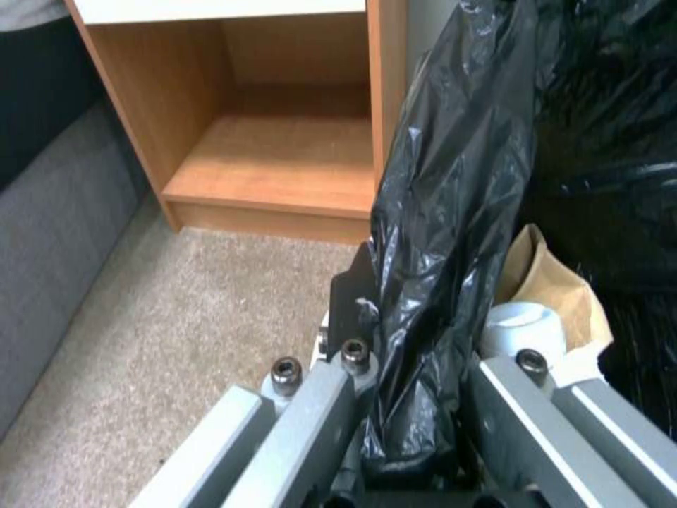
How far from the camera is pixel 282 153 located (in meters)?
0.611

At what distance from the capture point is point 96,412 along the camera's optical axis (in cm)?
44.9

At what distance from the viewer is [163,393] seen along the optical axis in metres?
0.454

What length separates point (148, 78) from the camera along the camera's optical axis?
1.748ft

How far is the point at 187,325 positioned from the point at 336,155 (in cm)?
31.3

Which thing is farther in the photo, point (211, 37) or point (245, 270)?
point (211, 37)

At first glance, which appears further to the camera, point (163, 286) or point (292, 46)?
point (292, 46)

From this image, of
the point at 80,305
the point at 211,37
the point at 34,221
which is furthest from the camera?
the point at 211,37

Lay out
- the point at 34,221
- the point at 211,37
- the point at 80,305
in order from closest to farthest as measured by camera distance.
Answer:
the point at 34,221
the point at 80,305
the point at 211,37

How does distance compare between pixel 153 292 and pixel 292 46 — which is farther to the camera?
pixel 292 46

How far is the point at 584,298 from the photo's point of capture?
24.4 centimetres

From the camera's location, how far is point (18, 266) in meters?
0.442

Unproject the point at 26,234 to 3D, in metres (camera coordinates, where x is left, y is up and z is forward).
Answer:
(0.410, 0.024, 0.449)

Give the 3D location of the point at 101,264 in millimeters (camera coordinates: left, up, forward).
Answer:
(408, -7, 591)

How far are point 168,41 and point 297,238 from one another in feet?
1.068

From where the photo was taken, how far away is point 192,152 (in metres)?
0.640

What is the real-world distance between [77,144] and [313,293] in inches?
15.79

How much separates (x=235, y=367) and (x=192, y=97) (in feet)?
1.302

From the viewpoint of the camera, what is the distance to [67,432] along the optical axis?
0.437 metres

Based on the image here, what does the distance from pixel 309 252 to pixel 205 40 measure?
1.251 feet

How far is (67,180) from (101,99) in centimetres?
12.0

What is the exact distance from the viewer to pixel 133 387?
463 mm

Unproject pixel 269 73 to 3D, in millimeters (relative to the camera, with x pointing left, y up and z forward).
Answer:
(147, 305, 749)
